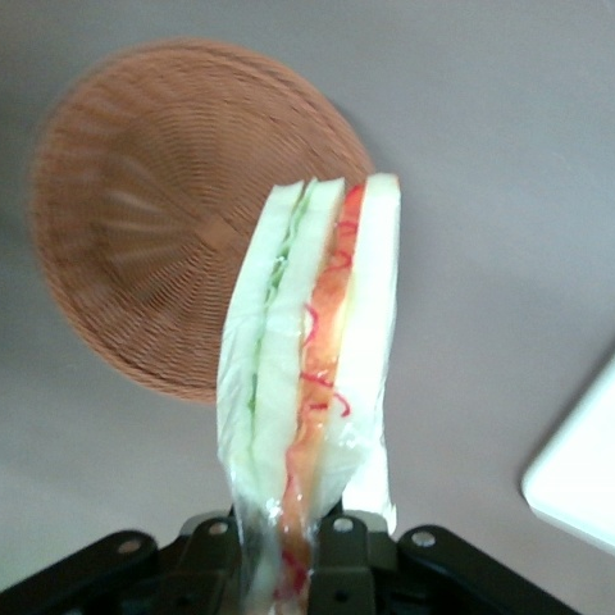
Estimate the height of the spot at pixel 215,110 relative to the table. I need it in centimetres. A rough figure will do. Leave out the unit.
2
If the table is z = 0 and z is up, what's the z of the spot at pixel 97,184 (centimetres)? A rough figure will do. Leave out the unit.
2
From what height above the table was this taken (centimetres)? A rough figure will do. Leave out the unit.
45
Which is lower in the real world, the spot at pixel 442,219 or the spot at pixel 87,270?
spot at pixel 442,219
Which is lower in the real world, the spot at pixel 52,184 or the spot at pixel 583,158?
spot at pixel 583,158
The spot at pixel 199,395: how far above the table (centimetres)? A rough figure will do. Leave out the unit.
5
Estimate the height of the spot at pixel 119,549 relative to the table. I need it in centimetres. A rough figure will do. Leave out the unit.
36
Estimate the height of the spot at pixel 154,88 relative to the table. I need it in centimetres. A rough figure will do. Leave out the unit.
4
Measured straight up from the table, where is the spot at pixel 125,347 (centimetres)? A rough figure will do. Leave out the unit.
4
